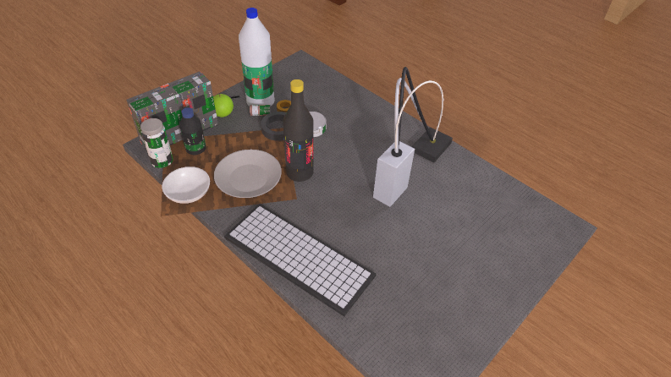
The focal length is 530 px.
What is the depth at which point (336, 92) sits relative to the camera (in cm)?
169.3

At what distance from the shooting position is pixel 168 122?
1.454 meters

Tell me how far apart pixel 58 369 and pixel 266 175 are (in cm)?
103.7

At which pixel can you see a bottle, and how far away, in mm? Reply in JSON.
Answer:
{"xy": [192, 132], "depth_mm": 1424}

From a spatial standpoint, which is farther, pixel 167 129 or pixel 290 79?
pixel 290 79

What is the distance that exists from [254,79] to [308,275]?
640mm

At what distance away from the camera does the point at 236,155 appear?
1461 mm

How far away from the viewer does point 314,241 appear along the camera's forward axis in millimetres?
1277

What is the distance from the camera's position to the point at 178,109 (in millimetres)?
1449

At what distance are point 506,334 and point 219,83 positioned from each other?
215.5 centimetres

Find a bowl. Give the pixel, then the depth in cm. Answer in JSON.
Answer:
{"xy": [186, 184], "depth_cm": 140.5}

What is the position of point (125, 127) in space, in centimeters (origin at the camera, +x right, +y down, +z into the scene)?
(-103.3, -30.2, 258.3)

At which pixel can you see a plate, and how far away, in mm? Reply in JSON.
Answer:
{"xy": [247, 173], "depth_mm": 1438}

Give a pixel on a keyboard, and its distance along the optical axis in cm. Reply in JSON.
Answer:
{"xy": [301, 259], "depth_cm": 124.2}

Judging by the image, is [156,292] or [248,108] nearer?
[248,108]

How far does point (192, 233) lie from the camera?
2.163 meters

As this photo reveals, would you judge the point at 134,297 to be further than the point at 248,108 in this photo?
Yes

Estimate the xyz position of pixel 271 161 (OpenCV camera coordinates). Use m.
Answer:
(-0.178, -0.076, 1.452)

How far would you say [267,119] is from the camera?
1.565 meters

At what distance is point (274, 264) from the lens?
1.234 meters

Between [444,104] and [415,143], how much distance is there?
4.417 ft
